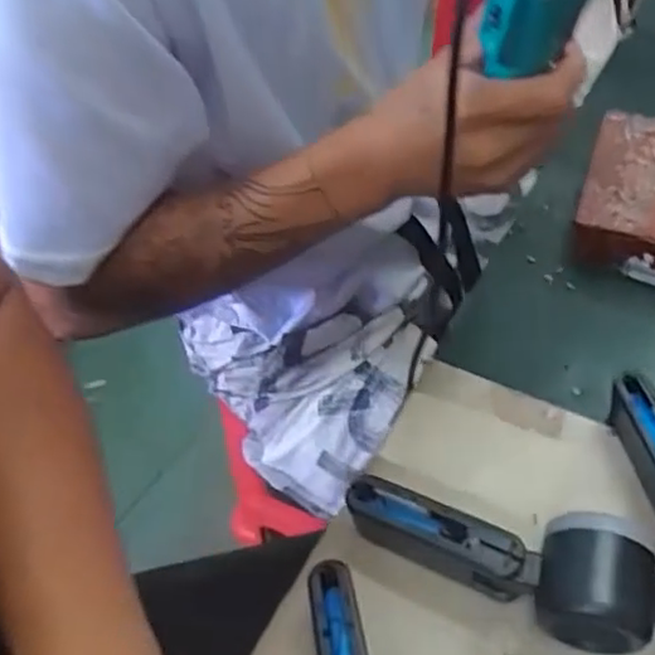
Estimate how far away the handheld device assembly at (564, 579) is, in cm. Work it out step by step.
Edge pixels: (355, 528), (654, 579)
True span ~ 16.4 cm
Span in the image = sqrt((654 - 355)**2 + (579 - 528)**2) = 303 px
Focal length ~ 740 px
Distance = focal length * true span / span in the image = 740 * 16.4 / 303 = 40.1 cm
